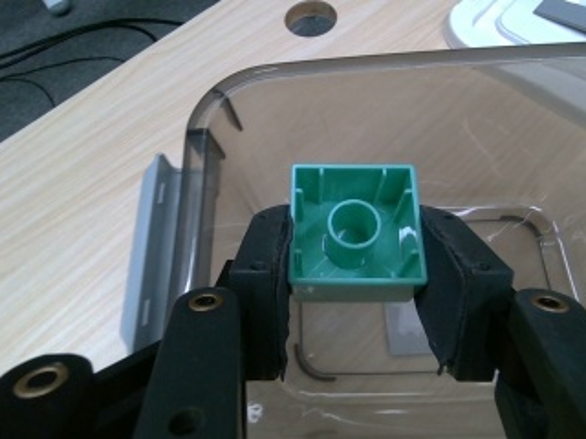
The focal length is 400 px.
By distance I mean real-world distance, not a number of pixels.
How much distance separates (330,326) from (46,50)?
1.424m

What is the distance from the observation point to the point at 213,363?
56 millimetres

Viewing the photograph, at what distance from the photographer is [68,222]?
31.6 cm

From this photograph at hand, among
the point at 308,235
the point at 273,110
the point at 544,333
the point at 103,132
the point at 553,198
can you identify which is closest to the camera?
the point at 544,333

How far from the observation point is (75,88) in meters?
1.206

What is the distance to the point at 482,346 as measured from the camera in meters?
0.074

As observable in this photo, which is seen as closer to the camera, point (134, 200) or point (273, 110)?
point (273, 110)

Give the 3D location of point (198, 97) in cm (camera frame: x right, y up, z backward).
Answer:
(-8.1, 10.6, -35.1)

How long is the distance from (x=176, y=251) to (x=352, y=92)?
0.357 feet

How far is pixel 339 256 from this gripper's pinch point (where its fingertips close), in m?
0.017

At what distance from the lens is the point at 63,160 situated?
1.118 feet

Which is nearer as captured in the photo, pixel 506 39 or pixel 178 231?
pixel 178 231

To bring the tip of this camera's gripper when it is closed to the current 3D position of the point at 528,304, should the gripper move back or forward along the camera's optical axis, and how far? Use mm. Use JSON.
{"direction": "back", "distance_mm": 48}

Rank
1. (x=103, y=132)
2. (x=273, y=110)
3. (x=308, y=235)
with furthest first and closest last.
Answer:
(x=103, y=132) → (x=273, y=110) → (x=308, y=235)

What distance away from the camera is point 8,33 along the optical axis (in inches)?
52.20

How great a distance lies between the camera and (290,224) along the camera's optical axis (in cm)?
9.5

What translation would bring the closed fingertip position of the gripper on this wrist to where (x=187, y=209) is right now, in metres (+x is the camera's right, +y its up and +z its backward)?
(-0.060, 0.012, -0.053)

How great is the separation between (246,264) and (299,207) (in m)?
0.032

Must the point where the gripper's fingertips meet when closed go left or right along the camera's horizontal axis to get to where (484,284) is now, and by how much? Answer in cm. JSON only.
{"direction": "right", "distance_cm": 1.8}

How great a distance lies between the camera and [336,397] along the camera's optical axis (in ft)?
0.792

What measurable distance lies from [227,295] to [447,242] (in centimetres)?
4.6

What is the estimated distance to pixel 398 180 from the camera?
10.4 cm

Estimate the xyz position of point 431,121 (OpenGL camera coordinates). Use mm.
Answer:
(74, 52, -208)

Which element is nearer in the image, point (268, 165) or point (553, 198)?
point (268, 165)

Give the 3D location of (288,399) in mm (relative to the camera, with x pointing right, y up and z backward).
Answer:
(-3, -111, -245)

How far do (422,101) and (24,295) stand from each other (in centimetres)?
29.8

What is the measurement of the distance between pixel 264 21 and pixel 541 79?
277 mm
